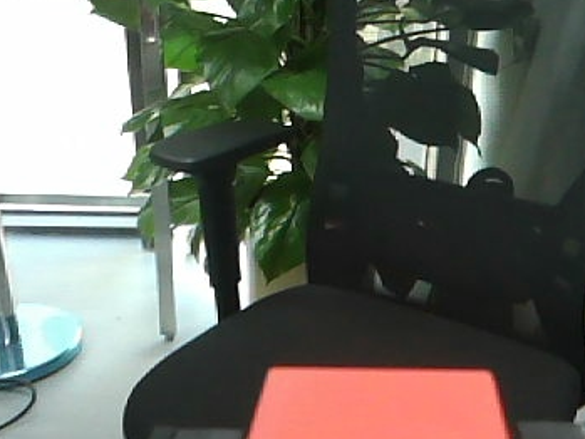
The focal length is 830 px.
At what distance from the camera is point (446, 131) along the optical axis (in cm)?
116.6

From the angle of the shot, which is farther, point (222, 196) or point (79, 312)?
point (79, 312)

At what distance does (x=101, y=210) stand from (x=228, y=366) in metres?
1.626

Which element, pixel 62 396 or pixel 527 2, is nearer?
pixel 527 2

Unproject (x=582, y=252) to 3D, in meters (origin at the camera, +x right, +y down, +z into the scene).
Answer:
(0.376, 0.042, 1.052)

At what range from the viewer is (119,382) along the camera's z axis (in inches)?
71.88

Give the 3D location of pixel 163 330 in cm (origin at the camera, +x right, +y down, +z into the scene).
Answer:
(-30.2, 26.4, 198.8)

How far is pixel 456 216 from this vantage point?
1.166 meters

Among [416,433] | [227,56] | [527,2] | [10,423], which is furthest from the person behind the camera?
[10,423]

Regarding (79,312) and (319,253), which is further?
(79,312)

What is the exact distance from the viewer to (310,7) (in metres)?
1.509

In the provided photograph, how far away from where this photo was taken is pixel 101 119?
7.888 feet

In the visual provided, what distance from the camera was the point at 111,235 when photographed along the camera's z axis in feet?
8.352

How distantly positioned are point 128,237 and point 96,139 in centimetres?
30.3

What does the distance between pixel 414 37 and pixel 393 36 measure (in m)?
0.032

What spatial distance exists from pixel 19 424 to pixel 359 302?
0.838 metres

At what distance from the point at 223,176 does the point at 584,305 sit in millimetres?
503

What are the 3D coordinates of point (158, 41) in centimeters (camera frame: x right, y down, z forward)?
(-25.7, -34.6, 166.8)

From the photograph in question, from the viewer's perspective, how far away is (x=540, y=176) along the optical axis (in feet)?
3.611

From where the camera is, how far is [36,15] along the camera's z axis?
2.300 m

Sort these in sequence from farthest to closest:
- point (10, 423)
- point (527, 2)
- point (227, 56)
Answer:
1. point (10, 423)
2. point (227, 56)
3. point (527, 2)

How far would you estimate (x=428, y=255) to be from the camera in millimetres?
1200

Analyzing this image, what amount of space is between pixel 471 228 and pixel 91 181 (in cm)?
156.1
